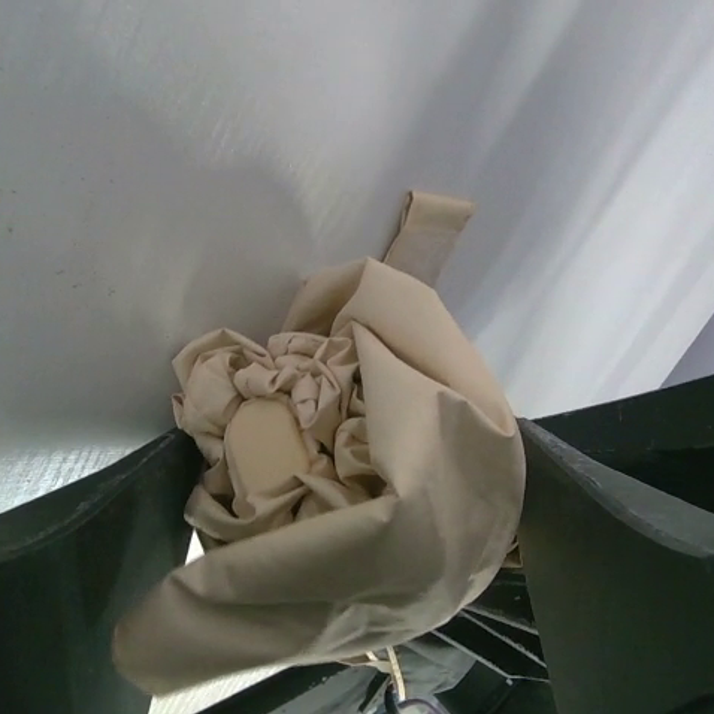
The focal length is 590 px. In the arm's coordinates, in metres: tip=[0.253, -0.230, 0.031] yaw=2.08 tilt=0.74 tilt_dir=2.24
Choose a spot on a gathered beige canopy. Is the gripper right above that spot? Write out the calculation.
Gathered beige canopy: at (353, 508)
Going straight down, the gripper lands at: (283, 375)
Error right in the image ≈ -0.027 m (measured in the arm's xy plane; from this camera angle, the point appears right of the landing spot)
Error up in the image ≈ 0.032 m (measured in the arm's xy plane; from this camera angle, the point appears below the landing spot)
Image right, in the arm's axes = (cos(yaw), sin(yaw)) = (cos(2.08), sin(2.08)) = (-0.487, 0.873)
Image up, in the arm's axes = (-sin(yaw), cos(yaw)) = (-0.873, -0.487)
Move = error right × image right + error up × image up = -0.027 × (-0.487, 0.873) + 0.032 × (-0.873, -0.487) = (-0.015, -0.039) m
Goal = tip + move = (0.253, -0.230) + (-0.015, -0.039) = (0.238, -0.269) m
Length of the move = √((-0.015)² + (-0.039)²) = 0.042 m
Lined up (within 0.02 m)? 0.042 ≥ 0.02, so no
